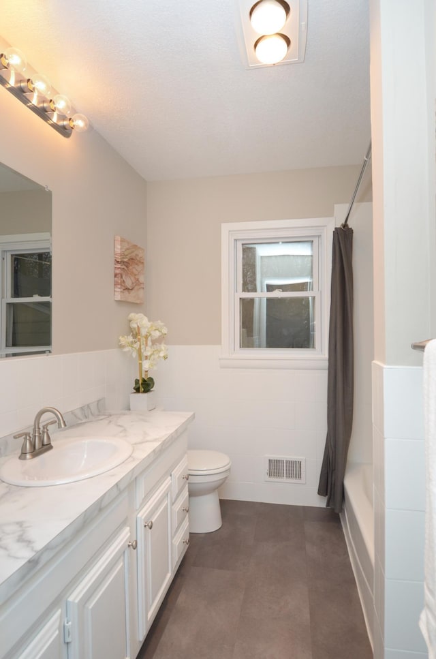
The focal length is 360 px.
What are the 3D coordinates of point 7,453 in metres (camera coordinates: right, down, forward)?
(-0.83, 0.49, 1.43)

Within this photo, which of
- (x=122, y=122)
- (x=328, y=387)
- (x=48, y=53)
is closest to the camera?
(x=48, y=53)

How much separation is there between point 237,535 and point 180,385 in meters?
1.13

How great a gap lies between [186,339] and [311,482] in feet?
4.71

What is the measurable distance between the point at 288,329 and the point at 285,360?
0.27m

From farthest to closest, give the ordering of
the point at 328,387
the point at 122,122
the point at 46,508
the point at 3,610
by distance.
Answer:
the point at 328,387
the point at 122,122
the point at 46,508
the point at 3,610

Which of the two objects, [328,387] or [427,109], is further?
[328,387]

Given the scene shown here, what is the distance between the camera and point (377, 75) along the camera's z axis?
4.00ft

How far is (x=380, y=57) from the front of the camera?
1170 millimetres

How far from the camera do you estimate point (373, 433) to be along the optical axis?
4.26ft

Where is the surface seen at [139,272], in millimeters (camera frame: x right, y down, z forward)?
(-588, -423, 2711)

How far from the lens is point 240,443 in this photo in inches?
110

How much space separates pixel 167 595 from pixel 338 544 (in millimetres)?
1087

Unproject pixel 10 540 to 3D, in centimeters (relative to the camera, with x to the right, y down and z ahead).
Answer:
(-48, 49, 84)

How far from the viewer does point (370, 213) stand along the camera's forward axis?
8.48ft

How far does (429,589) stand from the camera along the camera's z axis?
2.45 feet

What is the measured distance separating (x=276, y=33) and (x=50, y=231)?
1.30 meters

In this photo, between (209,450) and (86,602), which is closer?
(86,602)

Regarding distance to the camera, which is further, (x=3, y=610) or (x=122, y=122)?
(x=122, y=122)

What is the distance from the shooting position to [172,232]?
294 cm

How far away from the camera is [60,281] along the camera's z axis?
6.07 ft

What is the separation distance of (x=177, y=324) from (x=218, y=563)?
5.40 feet

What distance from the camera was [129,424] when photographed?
1.85m
